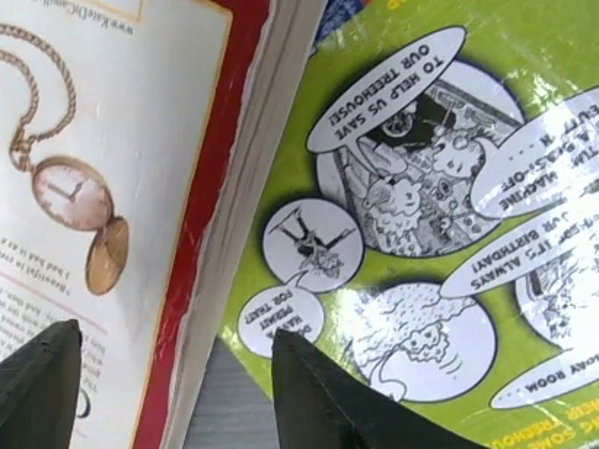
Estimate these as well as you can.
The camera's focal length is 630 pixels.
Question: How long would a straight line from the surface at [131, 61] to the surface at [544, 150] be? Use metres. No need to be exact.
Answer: 0.10

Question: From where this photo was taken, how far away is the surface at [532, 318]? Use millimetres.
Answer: 170

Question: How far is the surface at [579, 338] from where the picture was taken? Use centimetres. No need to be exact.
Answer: 17

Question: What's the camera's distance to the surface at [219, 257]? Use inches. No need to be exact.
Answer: 6

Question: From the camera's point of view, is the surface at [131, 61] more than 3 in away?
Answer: yes

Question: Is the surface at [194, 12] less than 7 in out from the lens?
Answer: yes

